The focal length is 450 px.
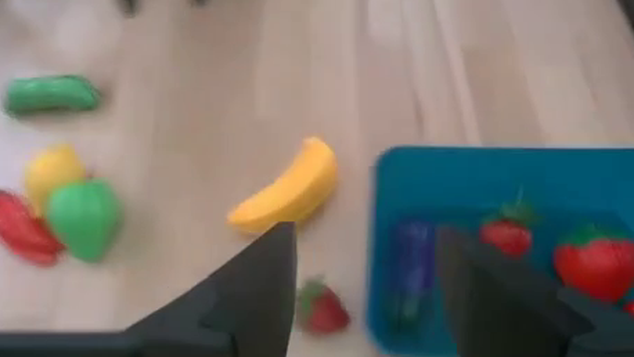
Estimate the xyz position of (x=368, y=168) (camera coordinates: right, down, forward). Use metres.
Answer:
(0.041, -0.008, 0.355)

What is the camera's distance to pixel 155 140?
403 mm

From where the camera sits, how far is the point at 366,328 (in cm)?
30.1

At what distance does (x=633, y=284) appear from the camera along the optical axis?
0.918 feet

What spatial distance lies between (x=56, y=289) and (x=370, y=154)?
0.268 metres

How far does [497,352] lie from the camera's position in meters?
0.074

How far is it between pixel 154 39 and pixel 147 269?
249mm

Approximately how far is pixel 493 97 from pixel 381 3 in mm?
151

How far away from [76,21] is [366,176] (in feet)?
1.253

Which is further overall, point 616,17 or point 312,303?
point 616,17

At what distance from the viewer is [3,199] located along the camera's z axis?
14.23 inches

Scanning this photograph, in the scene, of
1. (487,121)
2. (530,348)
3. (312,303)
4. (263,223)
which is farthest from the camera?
(487,121)

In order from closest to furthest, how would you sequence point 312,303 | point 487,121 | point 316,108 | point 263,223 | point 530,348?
point 530,348 → point 312,303 → point 263,223 → point 487,121 → point 316,108

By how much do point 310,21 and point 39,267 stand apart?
12.75 inches

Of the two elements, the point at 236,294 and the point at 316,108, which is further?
the point at 316,108

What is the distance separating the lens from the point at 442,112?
368 millimetres

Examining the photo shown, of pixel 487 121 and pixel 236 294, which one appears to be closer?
pixel 236 294

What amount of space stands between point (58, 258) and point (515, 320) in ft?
1.249

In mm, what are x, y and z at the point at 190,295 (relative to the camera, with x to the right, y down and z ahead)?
(-20, 19, 71)

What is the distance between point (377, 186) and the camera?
0.301 m

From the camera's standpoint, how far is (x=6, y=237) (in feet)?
1.167

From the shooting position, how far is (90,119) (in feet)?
1.401

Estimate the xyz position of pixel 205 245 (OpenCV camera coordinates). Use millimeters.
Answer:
(-86, 52, 347)
